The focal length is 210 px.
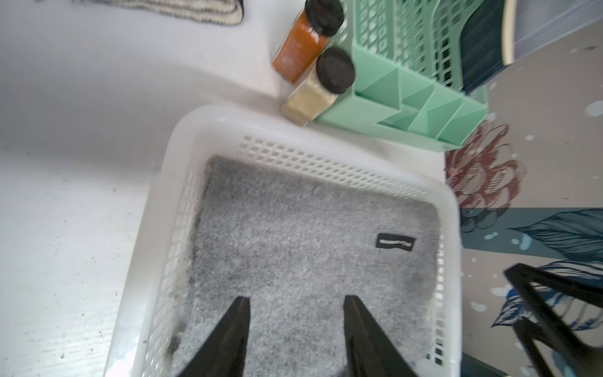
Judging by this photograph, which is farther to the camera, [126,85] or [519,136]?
[519,136]

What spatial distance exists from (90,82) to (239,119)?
171 millimetres

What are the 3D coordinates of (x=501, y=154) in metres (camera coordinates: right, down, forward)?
(0.434, -0.059, 0.450)

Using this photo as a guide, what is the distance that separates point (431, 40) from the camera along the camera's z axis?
33.5cm

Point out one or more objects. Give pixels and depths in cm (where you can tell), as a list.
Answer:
- scarf [303,234]: 22.7 cm
- basket [156,209]

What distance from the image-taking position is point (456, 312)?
258mm

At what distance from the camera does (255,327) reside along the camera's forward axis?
19.5 centimetres

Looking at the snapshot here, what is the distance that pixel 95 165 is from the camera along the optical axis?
0.666 ft

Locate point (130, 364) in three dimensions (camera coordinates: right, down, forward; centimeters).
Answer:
(-9.8, 9.9, 12.3)

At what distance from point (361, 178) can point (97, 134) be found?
0.268m

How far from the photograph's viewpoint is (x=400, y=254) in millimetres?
267

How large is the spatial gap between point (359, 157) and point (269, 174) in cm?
9.0

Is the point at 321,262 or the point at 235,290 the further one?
the point at 321,262

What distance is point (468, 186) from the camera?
19.62 inches

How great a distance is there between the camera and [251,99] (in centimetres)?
28.0

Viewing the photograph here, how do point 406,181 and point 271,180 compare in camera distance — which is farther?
point 406,181

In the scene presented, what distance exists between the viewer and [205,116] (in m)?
0.154

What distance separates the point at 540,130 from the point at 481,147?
0.092 m
